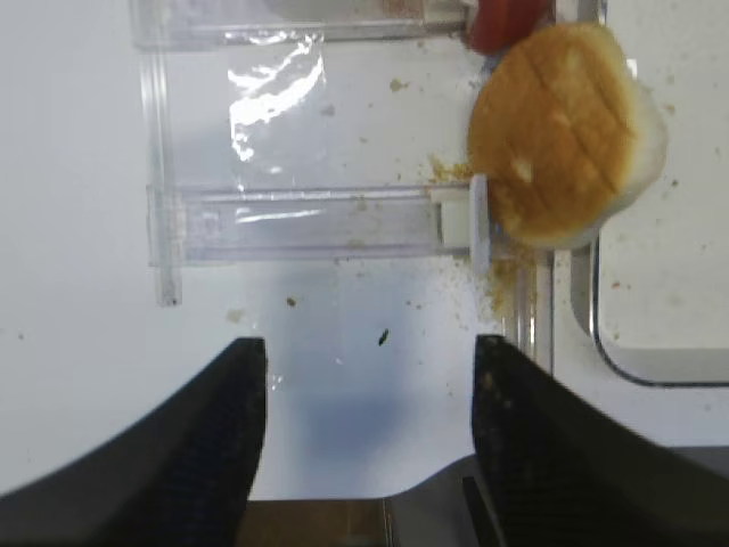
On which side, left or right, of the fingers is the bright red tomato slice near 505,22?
It's right for the bright red tomato slice near 505,22.
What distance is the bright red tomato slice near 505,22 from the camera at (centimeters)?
That's 21.0 centimeters.
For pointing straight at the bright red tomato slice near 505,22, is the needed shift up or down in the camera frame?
The gripper should go up.
